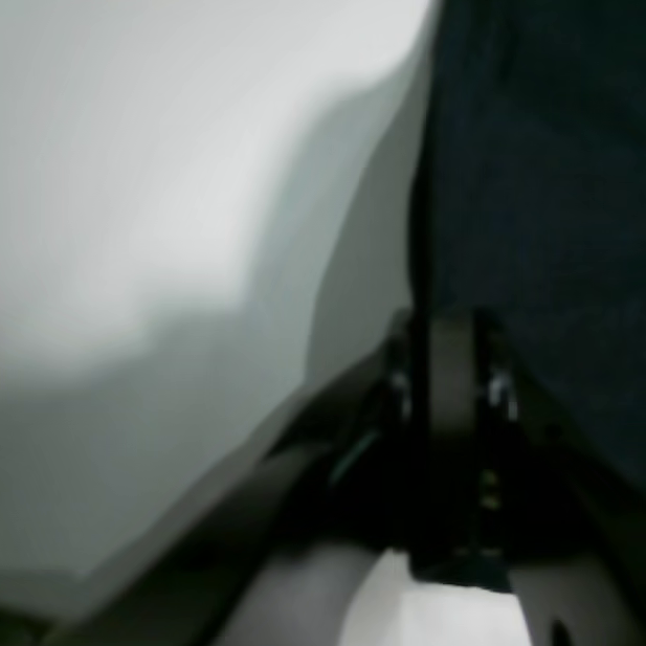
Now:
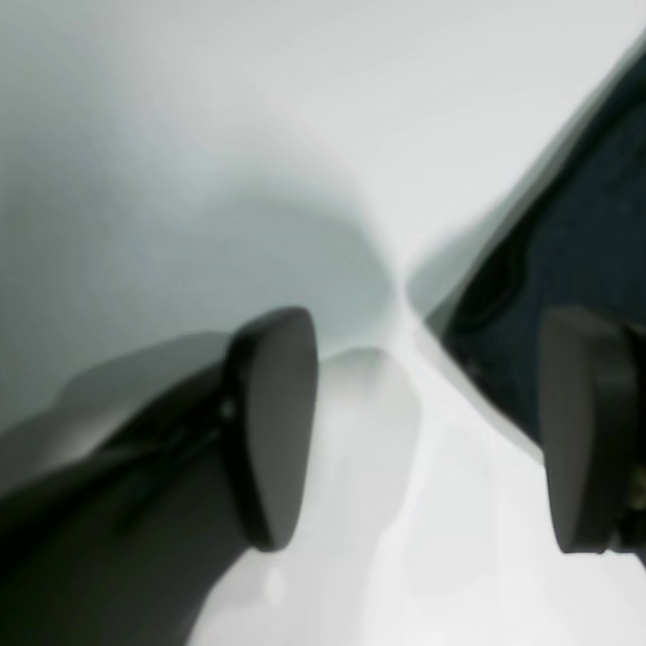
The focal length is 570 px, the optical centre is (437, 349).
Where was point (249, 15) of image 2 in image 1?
out of view
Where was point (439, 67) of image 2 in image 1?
out of view
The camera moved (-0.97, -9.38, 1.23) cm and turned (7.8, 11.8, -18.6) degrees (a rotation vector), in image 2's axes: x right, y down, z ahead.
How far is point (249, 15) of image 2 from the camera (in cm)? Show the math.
In image 1: out of view, so can't triangulate
Depth by eye ≈ 14.7 cm
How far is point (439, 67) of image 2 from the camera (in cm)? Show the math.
In image 1: out of view, so can't triangulate
Depth by eye ≈ 16.7 cm
